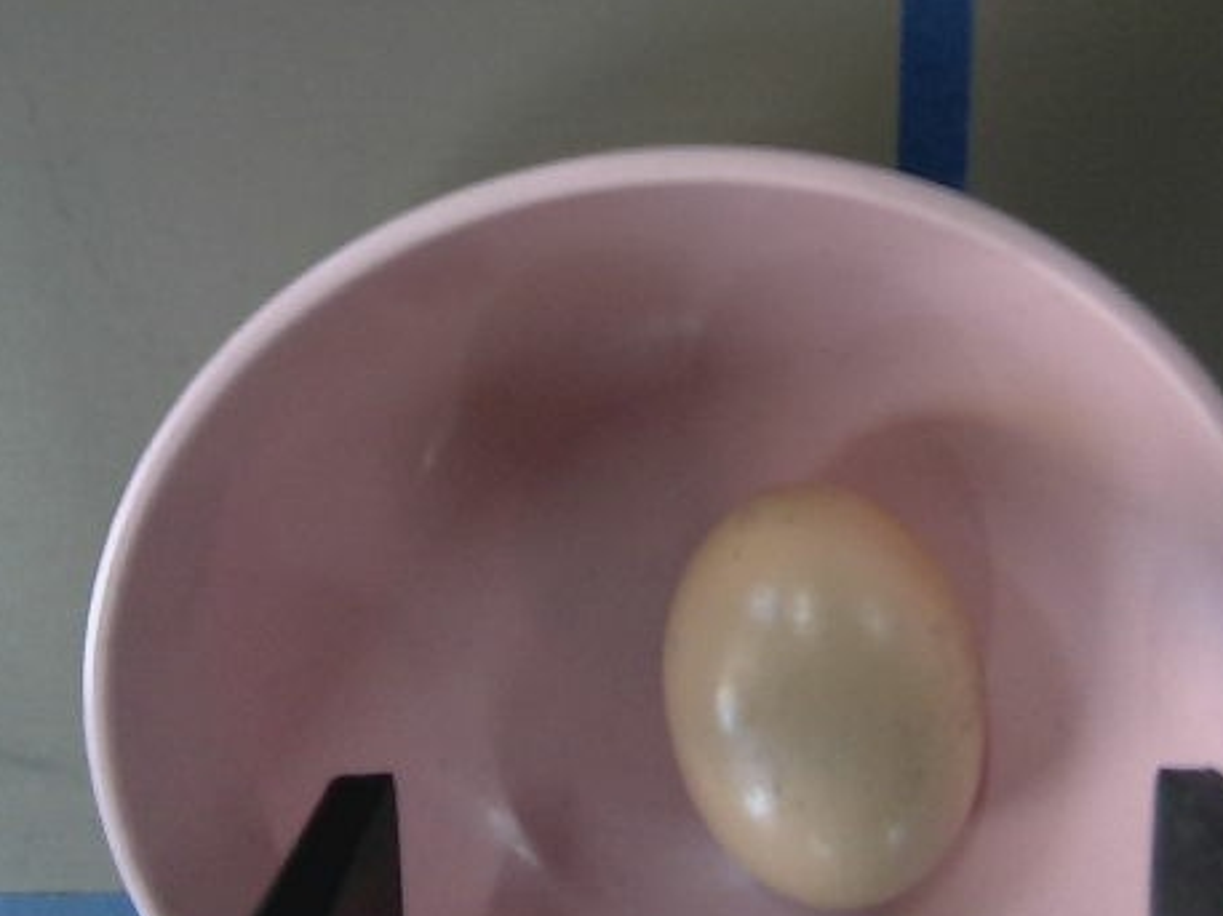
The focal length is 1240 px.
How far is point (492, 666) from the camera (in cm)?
18.4
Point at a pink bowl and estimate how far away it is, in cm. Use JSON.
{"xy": [348, 377], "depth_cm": 14.2}
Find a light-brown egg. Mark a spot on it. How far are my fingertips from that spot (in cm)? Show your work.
Where the fingertips would meet: at (767, 800), depth ≈ 16.0 cm
Light-brown egg: at (829, 695), depth ≈ 15.8 cm
Ahead = object depth - fingertip depth = 15.8 - 16.0 = -0.2 cm
Right of the fingertips ≈ 0.8 cm
Down from the fingertips ≈ -1.4 cm
Distance = √(ahead² + right² + down²) = √((-0.2)² + 0.8² + (-1.4)²) = 1.6 cm
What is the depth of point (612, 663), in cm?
18.5
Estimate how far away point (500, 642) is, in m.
0.183
